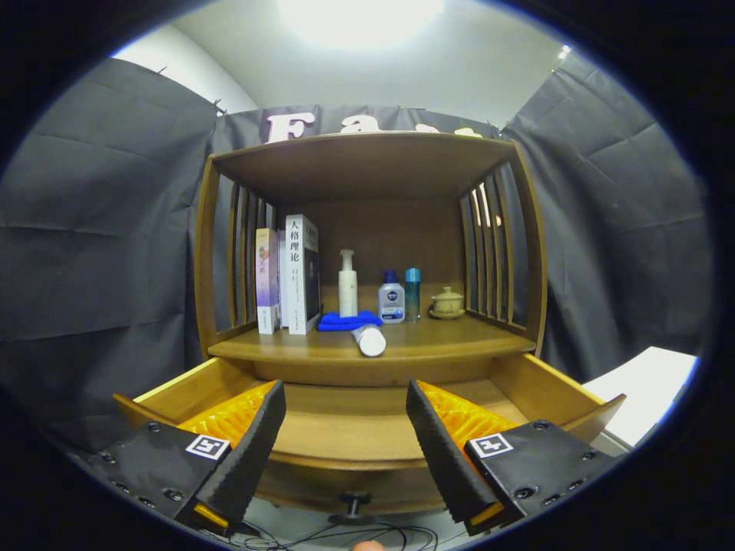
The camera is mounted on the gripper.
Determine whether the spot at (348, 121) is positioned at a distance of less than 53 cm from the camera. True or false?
false
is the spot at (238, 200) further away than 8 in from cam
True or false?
true
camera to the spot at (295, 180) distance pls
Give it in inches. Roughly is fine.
around 20 in
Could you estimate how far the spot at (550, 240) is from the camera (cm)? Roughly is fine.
around 98 cm
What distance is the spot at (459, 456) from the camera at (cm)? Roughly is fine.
around 6 cm
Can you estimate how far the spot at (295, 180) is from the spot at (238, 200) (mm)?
around 137 mm
